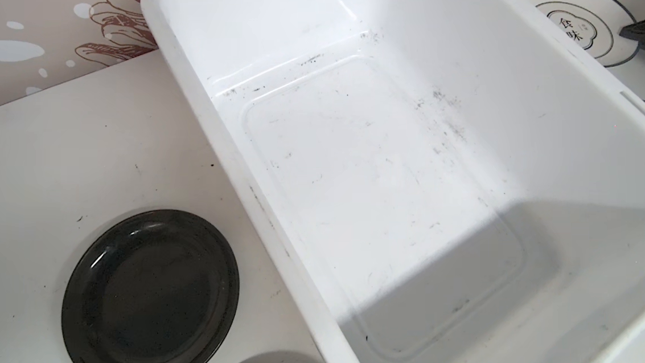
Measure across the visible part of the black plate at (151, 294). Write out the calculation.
True span ~ 15.0 cm
Edge pixels: (68, 283), (234, 318)
Apparent span = sqrt((234 - 68)**2 + (318 - 283)**2) = 170 px
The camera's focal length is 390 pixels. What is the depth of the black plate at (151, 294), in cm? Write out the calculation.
Depth = focal length * true span / apparent span = 390 * 15.0 / 170 = 34.4 cm
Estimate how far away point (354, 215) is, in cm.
40.4
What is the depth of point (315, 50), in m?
0.50
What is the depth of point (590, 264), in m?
0.36
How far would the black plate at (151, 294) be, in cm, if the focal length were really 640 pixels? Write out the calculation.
Depth = focal length * true span / apparent span = 640 * 15.0 / 170 = 56.5 cm
